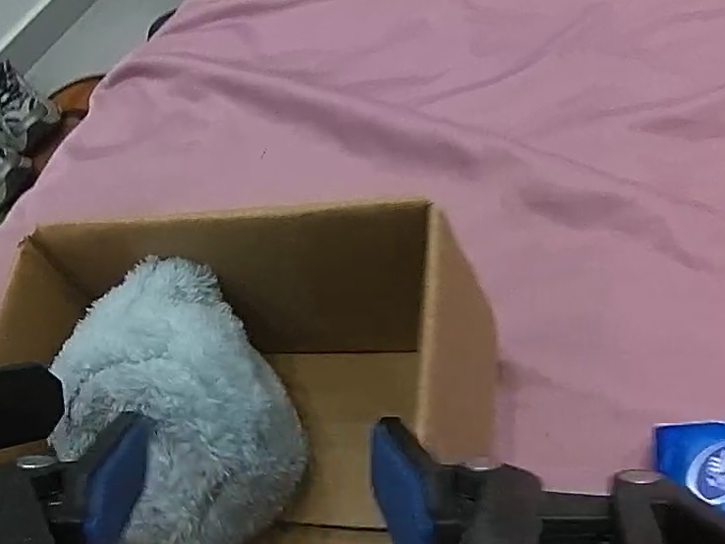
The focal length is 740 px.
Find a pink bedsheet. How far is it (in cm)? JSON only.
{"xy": [687, 189], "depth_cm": 27.8}
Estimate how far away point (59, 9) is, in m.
1.45
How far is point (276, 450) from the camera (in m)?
0.23
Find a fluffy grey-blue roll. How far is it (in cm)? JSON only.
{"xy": [163, 349], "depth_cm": 22.5}
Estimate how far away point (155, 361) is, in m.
0.22
